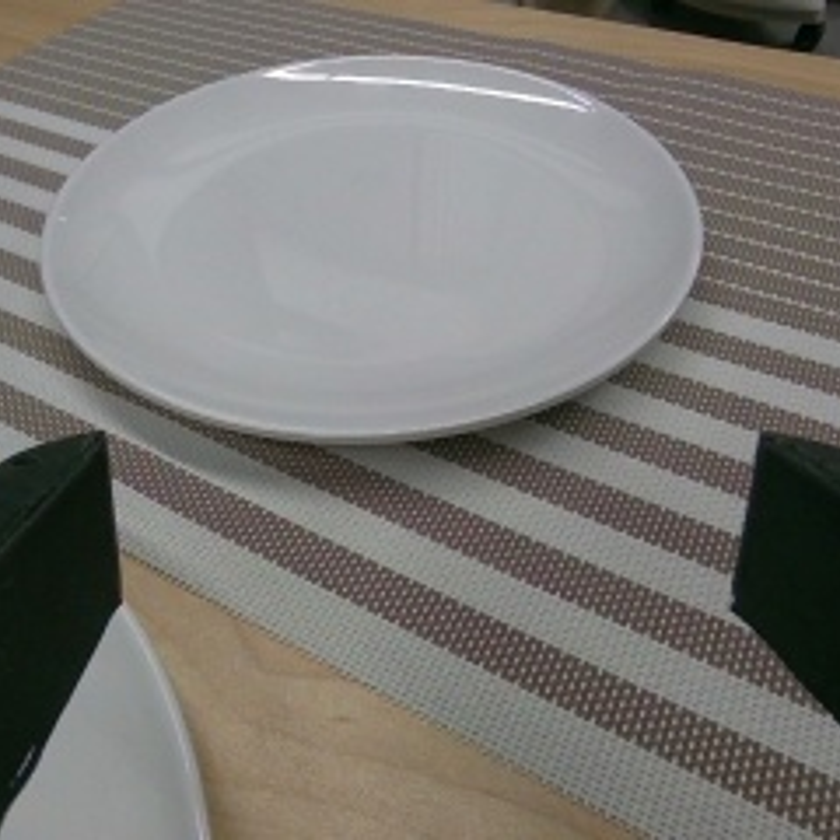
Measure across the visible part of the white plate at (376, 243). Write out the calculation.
Physical span ~ 19.3 cm
Edges: (43, 248), (701, 248)
Apparent span = 701 - 43 = 658 px
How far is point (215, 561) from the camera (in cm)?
17.6
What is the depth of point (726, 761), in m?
0.142
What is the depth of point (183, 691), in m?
0.156
